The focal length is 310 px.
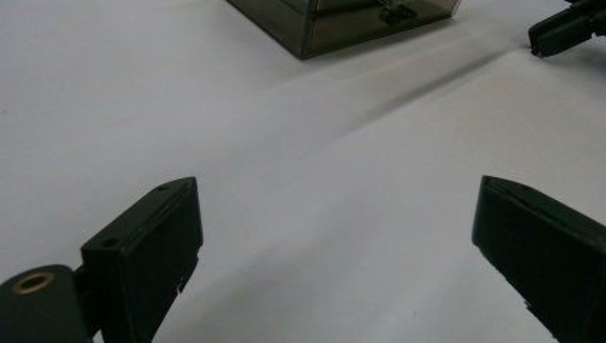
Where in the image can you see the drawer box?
(343, 22)

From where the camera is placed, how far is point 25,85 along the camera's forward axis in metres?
0.188

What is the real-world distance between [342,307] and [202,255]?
0.211 ft

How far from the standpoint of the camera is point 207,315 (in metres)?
0.121

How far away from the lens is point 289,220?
15.4 centimetres

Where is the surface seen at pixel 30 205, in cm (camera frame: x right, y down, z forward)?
(-12.3, 1.5, 13.9)

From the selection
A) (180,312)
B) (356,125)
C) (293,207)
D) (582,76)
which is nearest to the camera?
(180,312)

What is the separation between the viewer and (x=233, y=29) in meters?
0.270

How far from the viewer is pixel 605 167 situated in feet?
0.721

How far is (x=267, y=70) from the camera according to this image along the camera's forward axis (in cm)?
23.7

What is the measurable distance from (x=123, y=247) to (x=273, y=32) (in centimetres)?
24.4

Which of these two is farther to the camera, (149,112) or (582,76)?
(582,76)

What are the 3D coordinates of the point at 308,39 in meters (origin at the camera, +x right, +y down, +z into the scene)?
(0.004, -0.102, 0.239)

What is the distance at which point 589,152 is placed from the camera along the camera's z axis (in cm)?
23.0

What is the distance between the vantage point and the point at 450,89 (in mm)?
259

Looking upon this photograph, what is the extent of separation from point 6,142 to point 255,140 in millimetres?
127

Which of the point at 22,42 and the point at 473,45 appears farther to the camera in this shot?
the point at 473,45

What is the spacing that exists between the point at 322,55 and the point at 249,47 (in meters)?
0.061
